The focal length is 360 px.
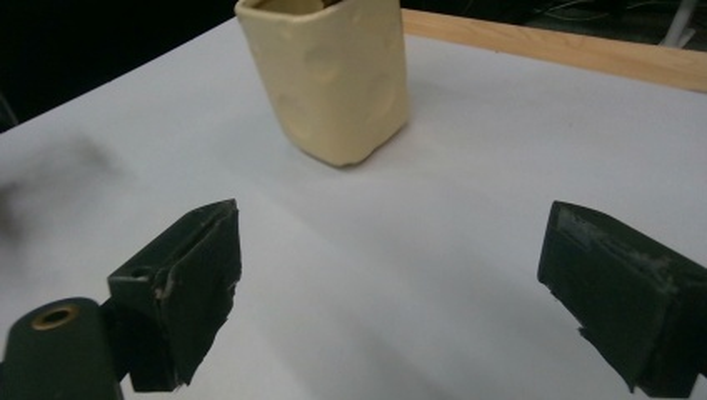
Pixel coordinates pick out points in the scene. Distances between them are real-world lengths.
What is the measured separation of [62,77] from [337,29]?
1042 millimetres

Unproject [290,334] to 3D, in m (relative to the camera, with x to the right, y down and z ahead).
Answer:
(-0.032, 0.069, 0.187)

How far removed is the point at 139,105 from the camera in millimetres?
398

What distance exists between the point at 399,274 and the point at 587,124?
6.78 inches

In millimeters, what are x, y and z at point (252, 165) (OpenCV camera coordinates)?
(-79, -28, 288)

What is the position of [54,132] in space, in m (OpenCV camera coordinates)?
(-0.328, -0.075, 0.395)

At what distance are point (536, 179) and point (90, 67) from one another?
1.122 meters

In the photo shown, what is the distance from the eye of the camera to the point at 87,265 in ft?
0.813

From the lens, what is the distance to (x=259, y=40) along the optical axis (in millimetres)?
217

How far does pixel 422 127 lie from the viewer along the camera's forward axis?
0.914ft

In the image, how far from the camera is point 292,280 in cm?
20.8

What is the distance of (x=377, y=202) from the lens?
9.30 inches

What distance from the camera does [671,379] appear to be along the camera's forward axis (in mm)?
64

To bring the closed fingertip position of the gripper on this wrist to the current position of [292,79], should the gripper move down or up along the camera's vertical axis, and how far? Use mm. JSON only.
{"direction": "up", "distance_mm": 81}

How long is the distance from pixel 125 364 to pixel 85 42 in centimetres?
115.5

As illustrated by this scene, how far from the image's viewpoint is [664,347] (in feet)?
0.205

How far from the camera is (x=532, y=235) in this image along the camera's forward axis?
0.198 metres

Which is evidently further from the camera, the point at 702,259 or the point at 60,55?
the point at 60,55

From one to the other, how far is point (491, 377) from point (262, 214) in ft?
0.550

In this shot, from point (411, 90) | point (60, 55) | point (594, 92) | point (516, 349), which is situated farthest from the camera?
point (60, 55)

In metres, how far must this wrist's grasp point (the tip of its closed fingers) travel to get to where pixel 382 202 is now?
0.124

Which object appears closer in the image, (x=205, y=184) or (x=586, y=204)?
(x=586, y=204)

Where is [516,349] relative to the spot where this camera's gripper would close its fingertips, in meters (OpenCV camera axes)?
(0.065, 0.059, 0.049)

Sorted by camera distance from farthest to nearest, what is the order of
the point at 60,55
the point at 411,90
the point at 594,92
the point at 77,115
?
the point at 60,55, the point at 77,115, the point at 411,90, the point at 594,92

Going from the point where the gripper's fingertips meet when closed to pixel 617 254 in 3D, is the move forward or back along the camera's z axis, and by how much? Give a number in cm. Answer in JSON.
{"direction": "back", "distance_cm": 4.2}

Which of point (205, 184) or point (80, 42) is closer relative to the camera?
point (205, 184)

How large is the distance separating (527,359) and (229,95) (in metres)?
0.345
